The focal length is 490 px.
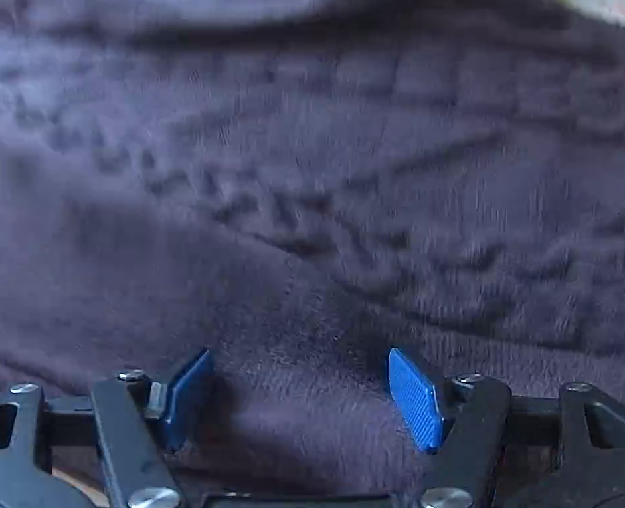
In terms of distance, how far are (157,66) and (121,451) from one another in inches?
10.20

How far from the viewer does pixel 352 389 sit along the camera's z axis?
0.452 feet

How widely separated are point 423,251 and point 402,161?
0.162 feet

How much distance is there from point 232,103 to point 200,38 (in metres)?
0.069

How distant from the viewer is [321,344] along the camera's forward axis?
0.482ft

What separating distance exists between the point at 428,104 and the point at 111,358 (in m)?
0.192

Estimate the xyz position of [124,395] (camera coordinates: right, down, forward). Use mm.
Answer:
(-36, 27, 88)

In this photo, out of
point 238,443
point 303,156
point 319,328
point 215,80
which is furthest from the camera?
point 215,80

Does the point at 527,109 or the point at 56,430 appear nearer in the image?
the point at 56,430

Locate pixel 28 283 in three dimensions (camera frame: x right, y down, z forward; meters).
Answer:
(-0.100, 0.011, 0.154)

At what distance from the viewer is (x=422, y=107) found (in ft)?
0.791

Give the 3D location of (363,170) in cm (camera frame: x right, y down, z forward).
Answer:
(2.3, -3.7, 21.7)

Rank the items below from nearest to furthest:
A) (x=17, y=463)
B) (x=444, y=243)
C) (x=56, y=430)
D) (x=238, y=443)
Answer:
(x=17, y=463) → (x=56, y=430) → (x=238, y=443) → (x=444, y=243)

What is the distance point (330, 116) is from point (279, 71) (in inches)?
1.87

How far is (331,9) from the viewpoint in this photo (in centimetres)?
27.4

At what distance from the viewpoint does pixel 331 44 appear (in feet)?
0.896

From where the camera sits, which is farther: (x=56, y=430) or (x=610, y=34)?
(x=610, y=34)

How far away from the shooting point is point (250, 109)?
245 millimetres

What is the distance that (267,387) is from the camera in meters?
0.139

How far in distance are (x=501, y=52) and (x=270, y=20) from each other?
0.141 m

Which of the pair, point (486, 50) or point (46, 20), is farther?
point (46, 20)

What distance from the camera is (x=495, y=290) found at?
178 mm

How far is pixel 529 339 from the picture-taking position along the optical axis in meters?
0.165
